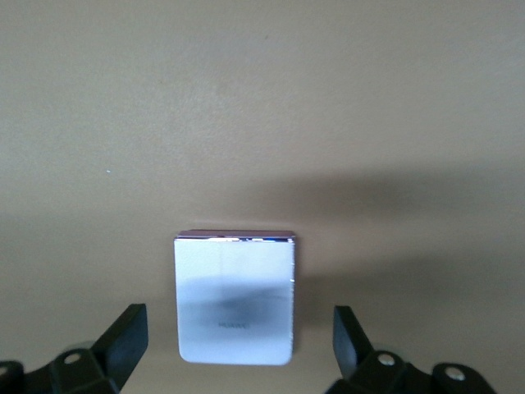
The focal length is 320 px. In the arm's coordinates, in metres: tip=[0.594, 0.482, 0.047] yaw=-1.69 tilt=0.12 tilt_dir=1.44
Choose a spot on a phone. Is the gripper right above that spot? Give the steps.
Phone: at (235, 300)
Going straight down, the gripper lands at: (252, 288)
Offset right in the image ≈ -0.011 m
Offset up in the image ≈ -0.007 m
Image right, in the arm's axes = (cos(yaw), sin(yaw)) = (cos(-1.69), sin(-1.69)) = (-0.119, -0.993)
Image up, in the arm's axes = (-sin(yaw), cos(yaw)) = (0.993, -0.119)
Move = offset right * image right + offset up * image up = -0.011 * (-0.119, -0.993) + (-0.007) * (0.993, -0.119) = (-0.006, 0.012) m
New position = tip + move = (0.594, 0.482) + (-0.006, 0.012) = (0.588, 0.494) m
Length of the move = sqrt((-0.006)^2 + 0.012^2) = 0.013 m
Lined up (within 0.02 m)? 0.013 < 0.02, so yes
